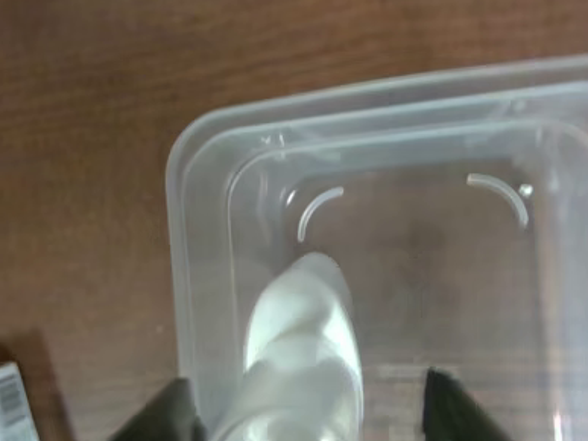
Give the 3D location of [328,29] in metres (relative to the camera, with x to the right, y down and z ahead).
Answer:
(0.016, -0.090, 0.233)

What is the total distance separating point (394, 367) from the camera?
0.227m

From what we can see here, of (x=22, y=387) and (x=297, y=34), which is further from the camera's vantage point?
(x=22, y=387)

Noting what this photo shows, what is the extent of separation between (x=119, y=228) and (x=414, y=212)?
0.496 ft

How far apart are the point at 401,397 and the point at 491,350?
0.149 ft

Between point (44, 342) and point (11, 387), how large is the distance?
0.028 meters

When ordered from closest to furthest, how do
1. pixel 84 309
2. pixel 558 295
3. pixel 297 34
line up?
pixel 558 295, pixel 297 34, pixel 84 309

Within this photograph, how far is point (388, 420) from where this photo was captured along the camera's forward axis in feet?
0.746

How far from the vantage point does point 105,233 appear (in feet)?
0.858

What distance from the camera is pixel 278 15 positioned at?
0.782 feet

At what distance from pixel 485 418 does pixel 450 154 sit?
0.532ft

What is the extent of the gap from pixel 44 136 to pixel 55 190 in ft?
0.102

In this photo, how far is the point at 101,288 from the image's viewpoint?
0.262m

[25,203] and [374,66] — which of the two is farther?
[25,203]

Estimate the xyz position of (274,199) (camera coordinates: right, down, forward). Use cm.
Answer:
(-1.0, -1.0, 23.9)

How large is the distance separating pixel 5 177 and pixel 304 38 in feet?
0.605

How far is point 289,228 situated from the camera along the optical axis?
0.779ft

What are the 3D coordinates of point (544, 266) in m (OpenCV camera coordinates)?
(0.107, 0.020, 0.212)

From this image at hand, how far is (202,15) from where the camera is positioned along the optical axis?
248 mm

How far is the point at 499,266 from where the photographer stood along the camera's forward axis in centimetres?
21.6

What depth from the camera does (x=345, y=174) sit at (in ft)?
0.758

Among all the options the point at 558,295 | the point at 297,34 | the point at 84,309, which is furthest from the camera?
the point at 84,309

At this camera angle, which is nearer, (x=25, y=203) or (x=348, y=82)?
(x=348, y=82)
